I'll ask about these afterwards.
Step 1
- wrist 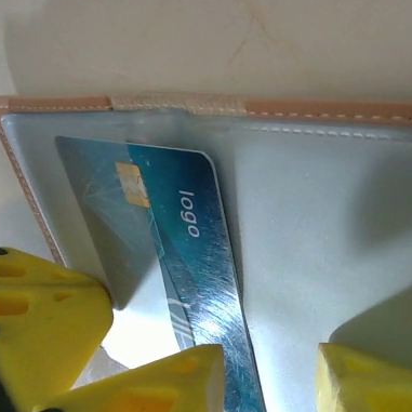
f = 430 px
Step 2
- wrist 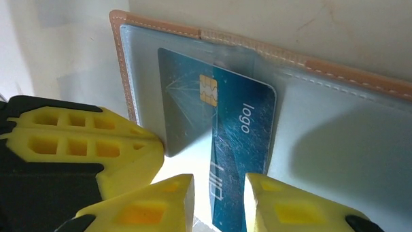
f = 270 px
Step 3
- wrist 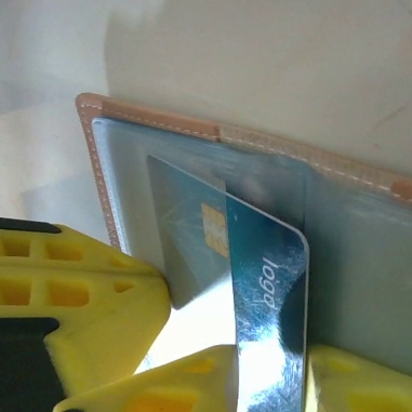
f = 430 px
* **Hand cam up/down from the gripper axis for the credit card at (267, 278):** Up.
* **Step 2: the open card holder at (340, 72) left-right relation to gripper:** Right.
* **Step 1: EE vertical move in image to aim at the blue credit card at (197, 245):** Up.
